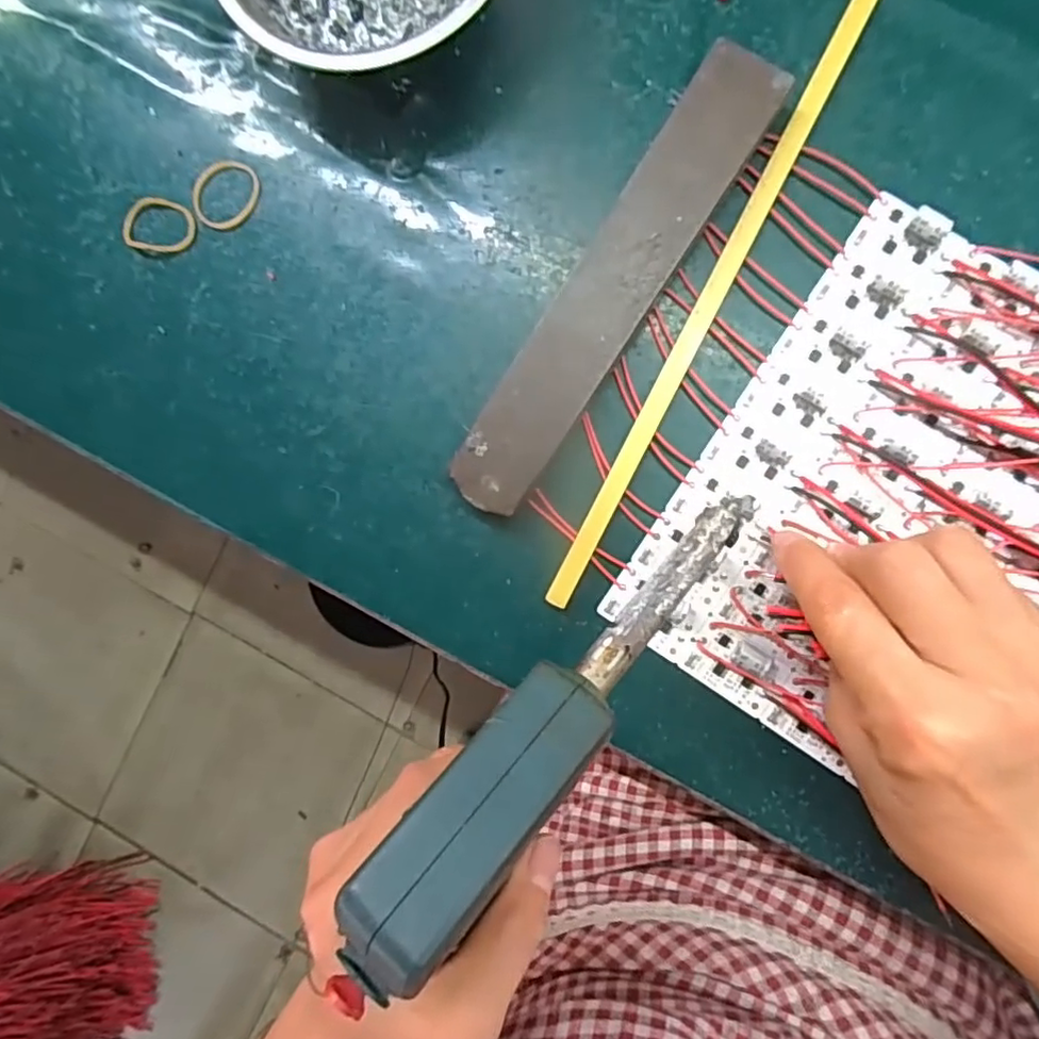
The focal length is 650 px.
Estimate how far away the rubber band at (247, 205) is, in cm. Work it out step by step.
Edge pixels: (228, 159), (228, 231)
Real size: about 3.2 cm
Size in the image = 231 - 159 = 72 px
Distance = focal length * real size / size in the image = 650 * 3.2 / 72 = 28.9 cm
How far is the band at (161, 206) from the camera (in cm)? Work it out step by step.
Edge pixels: (121, 229), (198, 229)
Real size: about 3.5 cm
Size in the image = 198 - 121 = 77 px
Distance = focal length * real size / size in the image = 650 * 3.5 / 77 = 29.5 cm
